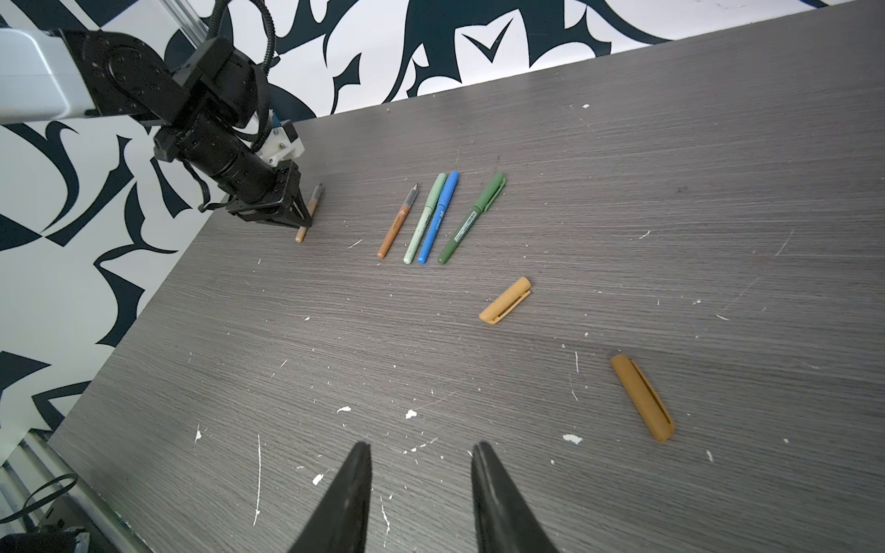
Q1. Compared with the pale green pen at (440, 179), is the tan pen cap at (650, 406) on the right or the left in the picture?
A1. right

Q2. Hey, is the orange-brown pen at (413, 192) at most 19 cm away from the gripper's fingertips if you measure in a straight line? True or false?
A2. false

Q3. Relative to where the tan pen cap at (650, 406) is in the frame, is the pale green pen at (440, 179) up or down?
A3. up

Q4. To get to the orange-brown pen at (413, 192), which way along the depth axis does the tan pen cap at (650, 406) move, closer to the camera or farther from it?
A4. farther

